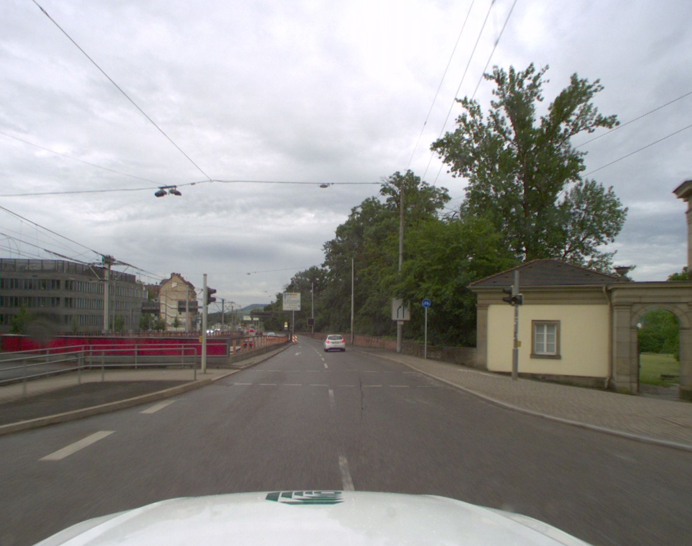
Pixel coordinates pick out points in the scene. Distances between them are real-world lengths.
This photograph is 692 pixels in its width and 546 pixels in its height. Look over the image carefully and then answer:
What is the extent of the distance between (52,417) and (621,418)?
8858mm

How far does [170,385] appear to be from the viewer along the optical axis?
1154cm

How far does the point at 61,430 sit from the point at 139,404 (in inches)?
98.0

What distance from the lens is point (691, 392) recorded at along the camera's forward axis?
19.1 metres

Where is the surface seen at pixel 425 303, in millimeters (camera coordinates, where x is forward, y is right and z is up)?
(27704, 4509, -1822)

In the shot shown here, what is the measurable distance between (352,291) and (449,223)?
1604 inches

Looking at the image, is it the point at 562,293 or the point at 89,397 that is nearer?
the point at 89,397

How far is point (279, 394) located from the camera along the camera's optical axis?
33.7ft

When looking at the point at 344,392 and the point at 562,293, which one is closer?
the point at 344,392

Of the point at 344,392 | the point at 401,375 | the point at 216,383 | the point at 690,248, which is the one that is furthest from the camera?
the point at 690,248

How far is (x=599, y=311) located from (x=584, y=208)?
18.3 metres

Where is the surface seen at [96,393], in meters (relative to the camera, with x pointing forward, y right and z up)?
(10.43, -6.03, -2.85)

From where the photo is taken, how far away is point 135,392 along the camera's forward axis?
1007 centimetres

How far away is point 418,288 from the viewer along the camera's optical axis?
30.2 metres

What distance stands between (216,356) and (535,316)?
48.8ft

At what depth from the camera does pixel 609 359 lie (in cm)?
2162

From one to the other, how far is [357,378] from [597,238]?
29.6 metres

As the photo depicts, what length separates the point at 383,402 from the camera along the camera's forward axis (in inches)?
365

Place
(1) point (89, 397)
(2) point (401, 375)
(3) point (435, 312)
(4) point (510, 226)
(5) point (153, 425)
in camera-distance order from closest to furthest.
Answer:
1. (5) point (153, 425)
2. (1) point (89, 397)
3. (2) point (401, 375)
4. (3) point (435, 312)
5. (4) point (510, 226)

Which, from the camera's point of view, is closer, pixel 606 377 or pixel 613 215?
pixel 606 377

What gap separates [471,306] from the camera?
27641 mm

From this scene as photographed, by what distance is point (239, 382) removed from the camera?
1293 cm

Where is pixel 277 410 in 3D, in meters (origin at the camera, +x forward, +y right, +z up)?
(7.85, -1.23, -2.38)
